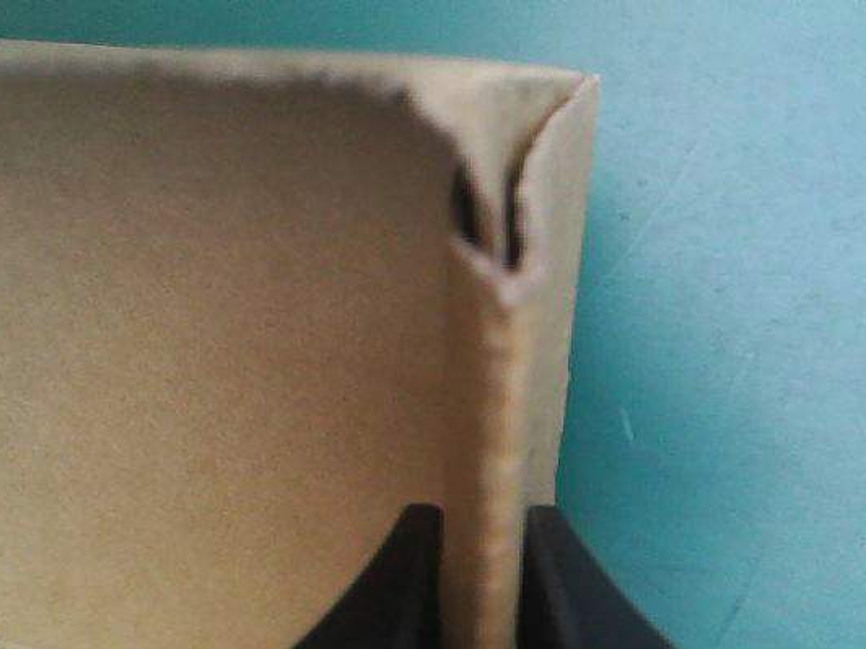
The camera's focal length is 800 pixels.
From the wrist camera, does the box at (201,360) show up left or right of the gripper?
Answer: left
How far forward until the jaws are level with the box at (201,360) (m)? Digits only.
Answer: 0.074
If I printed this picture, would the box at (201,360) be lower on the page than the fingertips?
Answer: no
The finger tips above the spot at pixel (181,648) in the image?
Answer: yes
